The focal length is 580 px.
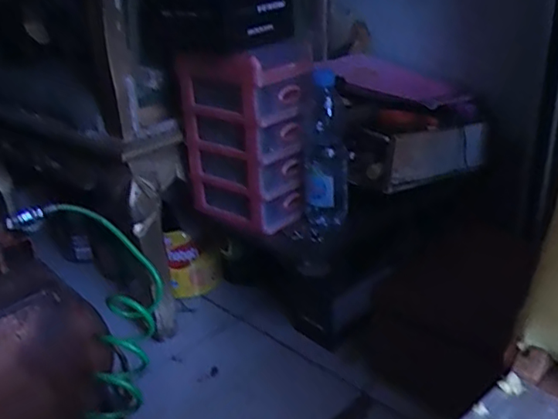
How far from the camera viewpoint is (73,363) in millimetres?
666

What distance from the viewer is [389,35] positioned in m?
1.140

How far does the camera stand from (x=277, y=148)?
2.799ft

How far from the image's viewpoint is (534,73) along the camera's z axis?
87.2 centimetres

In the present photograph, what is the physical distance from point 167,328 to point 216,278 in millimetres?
157

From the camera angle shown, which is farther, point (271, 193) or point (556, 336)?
point (271, 193)

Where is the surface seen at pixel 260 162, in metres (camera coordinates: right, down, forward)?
(-0.028, -0.068, 0.840)

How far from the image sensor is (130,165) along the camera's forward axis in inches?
34.68

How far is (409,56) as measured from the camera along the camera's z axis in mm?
1145

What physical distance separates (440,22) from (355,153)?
384 millimetres

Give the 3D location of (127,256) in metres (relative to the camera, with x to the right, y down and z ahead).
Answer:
(-0.299, 0.092, 1.143)

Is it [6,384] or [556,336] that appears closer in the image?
[556,336]

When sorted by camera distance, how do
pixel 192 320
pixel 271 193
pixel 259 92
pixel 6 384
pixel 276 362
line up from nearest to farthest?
pixel 6 384
pixel 259 92
pixel 271 193
pixel 276 362
pixel 192 320

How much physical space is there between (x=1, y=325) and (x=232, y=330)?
0.517 metres

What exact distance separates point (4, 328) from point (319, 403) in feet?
1.561

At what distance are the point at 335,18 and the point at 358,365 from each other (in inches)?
26.59

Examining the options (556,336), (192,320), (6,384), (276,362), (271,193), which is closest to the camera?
(556,336)

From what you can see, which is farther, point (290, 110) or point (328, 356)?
point (328, 356)

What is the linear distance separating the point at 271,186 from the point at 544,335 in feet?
1.551

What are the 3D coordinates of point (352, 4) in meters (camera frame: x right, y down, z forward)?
(0.147, -0.408, 1.150)

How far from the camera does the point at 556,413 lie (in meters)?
0.472

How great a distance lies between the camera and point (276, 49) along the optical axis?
2.629 feet

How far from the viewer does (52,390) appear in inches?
26.20
